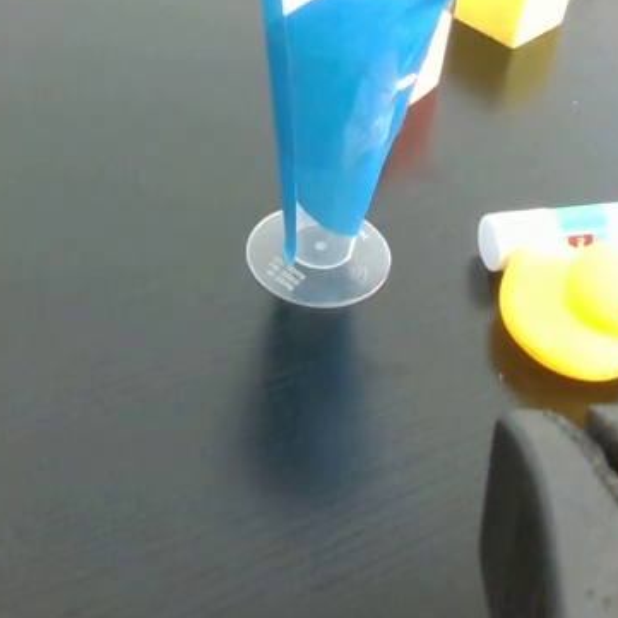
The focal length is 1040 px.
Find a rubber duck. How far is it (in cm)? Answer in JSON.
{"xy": [581, 309], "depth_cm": 31.9}
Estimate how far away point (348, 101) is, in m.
0.30
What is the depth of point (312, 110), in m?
0.31
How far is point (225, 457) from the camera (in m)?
0.31
